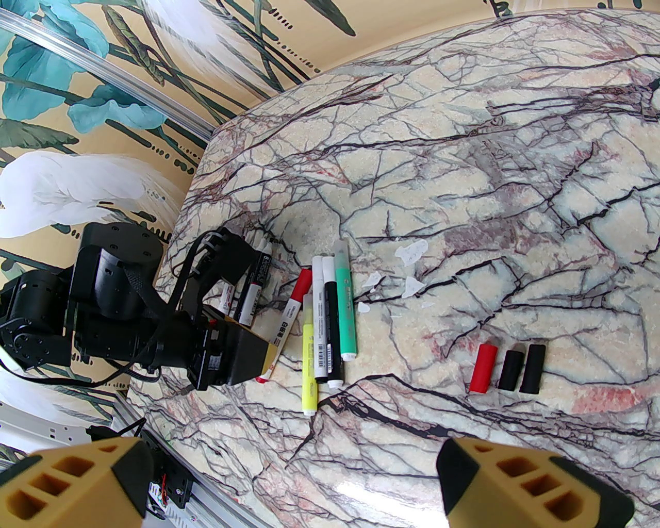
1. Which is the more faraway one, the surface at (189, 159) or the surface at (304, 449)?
Probably the surface at (189, 159).
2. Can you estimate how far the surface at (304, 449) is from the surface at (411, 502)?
I'd say 13 cm.
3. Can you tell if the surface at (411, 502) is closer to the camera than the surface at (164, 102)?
yes
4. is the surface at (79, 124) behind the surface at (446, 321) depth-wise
yes
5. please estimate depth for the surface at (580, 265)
Somewhere near 21 cm.
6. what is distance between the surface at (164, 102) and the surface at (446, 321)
They're about 84 cm apart.
